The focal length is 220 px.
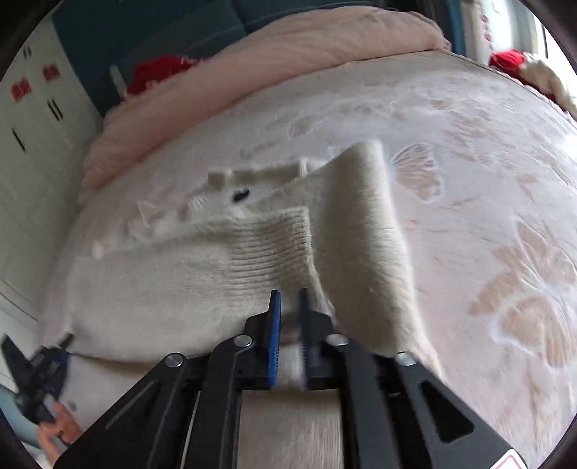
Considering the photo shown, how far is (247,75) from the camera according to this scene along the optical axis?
1.693ft

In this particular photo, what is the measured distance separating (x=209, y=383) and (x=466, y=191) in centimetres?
23.3

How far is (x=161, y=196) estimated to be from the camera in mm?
335

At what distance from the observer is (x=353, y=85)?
396 mm

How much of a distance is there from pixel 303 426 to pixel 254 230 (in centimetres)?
14.5

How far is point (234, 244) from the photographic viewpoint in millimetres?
181

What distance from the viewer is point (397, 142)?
0.747 ft

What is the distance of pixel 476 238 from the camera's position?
0.13 m

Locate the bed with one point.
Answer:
(486, 180)

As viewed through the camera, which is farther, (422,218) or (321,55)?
(321,55)

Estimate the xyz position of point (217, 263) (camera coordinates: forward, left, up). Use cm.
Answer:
(17.9, 5.9, -1.6)

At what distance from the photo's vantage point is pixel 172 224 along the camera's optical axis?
0.27 meters

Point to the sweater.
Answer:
(173, 284)

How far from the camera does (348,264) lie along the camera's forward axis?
0.438ft

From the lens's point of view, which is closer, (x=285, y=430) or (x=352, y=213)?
(x=285, y=430)

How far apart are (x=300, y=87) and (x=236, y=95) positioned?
19.1 centimetres

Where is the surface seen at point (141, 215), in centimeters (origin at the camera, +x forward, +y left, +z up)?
(32.5, 25.3, 4.7)

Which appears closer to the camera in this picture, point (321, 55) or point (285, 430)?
point (285, 430)

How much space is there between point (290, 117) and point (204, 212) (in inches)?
9.31
